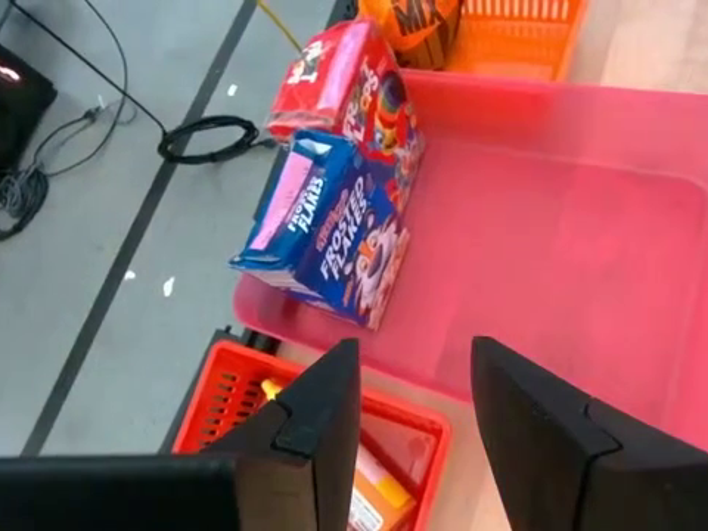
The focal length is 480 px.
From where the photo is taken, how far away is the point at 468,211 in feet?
1.072

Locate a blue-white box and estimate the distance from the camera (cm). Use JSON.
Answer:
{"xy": [328, 221], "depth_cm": 22.6}

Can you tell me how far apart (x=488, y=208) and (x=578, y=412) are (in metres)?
0.268

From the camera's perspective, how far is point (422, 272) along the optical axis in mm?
324

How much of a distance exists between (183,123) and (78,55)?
69.8cm

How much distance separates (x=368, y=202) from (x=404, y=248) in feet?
0.266

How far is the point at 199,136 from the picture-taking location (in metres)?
1.587

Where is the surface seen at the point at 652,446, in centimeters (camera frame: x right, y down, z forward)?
(3.8, 2.3, 5.8)

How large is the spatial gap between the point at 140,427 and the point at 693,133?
144.1cm

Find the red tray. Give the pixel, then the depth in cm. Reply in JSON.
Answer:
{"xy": [412, 444], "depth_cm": 28.9}

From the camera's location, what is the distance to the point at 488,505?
265mm

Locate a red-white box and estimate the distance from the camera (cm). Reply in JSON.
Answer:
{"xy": [335, 89], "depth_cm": 24.0}

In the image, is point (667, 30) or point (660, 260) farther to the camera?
point (667, 30)

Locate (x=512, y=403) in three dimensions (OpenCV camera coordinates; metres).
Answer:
(0.027, 0.023, 0.080)

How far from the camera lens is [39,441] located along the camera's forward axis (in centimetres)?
145.2

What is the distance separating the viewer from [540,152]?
1.052 feet

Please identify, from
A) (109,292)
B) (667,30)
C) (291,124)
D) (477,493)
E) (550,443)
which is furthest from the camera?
(109,292)

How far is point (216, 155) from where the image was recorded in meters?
1.535

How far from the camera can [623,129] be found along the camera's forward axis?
270mm

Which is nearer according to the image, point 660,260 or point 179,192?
point 660,260

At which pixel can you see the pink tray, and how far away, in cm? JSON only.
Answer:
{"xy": [587, 238], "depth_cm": 29.4}
